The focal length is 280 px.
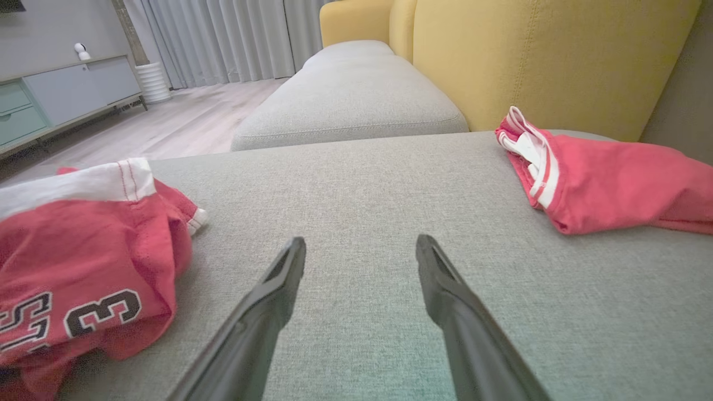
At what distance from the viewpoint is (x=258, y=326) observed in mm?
70

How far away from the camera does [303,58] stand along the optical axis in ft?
11.17

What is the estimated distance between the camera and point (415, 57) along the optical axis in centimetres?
132.9

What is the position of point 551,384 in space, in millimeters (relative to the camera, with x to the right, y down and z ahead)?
(96, 80, 132)

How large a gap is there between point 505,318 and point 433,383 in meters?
0.06

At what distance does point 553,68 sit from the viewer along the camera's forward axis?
0.46m

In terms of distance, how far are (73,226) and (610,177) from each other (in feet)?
1.23

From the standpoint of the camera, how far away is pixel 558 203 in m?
0.20

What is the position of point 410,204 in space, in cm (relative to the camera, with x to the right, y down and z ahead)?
(4.8, -1.6, 24.5)

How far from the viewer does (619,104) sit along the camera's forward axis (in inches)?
19.17

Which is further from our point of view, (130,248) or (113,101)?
(113,101)

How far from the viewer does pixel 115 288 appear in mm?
140

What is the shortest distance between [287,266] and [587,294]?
0.18 metres

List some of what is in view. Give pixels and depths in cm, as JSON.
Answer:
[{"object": "yellow backrest", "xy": [557, 55], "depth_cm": 44.9}]

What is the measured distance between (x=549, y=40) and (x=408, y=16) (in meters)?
1.26

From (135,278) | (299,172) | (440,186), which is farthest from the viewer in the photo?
(299,172)

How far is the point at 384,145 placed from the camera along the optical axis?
14.85 inches

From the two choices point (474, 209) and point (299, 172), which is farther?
point (299, 172)
